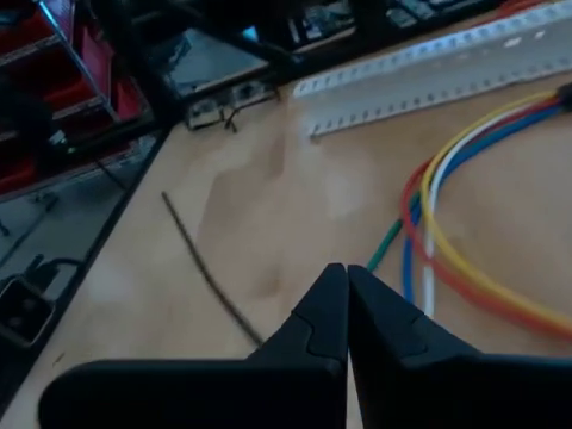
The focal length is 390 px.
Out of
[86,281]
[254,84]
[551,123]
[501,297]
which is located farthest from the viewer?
[254,84]

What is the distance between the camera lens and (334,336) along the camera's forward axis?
0.212 ft

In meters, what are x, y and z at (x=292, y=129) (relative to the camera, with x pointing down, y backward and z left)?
(-0.102, -0.461, -0.008)

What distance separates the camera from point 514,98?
342 millimetres

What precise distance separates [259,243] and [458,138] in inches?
7.22

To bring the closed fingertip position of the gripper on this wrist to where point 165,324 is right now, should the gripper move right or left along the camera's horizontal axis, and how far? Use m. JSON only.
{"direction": "left", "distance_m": 0.105}

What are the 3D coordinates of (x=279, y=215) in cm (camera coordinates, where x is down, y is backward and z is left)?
(0.0, -33.6, 0.5)

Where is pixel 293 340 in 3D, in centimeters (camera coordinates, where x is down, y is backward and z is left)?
(2.1, -6.4, -0.1)

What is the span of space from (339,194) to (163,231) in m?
0.18

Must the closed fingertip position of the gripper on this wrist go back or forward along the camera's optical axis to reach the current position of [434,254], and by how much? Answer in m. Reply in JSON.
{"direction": "forward", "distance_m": 0.130}

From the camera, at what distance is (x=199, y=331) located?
27.2cm

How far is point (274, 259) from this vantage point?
29.6 cm

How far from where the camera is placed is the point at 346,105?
1.399 ft

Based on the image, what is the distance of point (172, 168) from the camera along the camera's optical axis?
502mm

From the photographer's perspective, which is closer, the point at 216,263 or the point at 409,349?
the point at 409,349

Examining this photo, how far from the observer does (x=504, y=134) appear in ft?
0.99

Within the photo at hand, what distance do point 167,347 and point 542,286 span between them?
0.24 m

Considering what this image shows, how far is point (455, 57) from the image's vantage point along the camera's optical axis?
0.37 metres

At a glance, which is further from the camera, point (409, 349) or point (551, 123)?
point (551, 123)

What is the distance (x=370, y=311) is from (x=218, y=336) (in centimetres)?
20.8

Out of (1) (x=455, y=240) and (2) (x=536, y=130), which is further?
(2) (x=536, y=130)

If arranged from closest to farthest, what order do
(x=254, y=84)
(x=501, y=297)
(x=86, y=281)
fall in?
(x=501, y=297), (x=86, y=281), (x=254, y=84)

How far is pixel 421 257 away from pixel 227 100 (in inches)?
15.19

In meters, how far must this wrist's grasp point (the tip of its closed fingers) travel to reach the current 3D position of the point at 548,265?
0.17

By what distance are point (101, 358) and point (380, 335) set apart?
0.932 feet

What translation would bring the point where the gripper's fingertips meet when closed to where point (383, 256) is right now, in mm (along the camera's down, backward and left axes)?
(10, -148, -50)

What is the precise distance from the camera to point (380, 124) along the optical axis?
0.39m
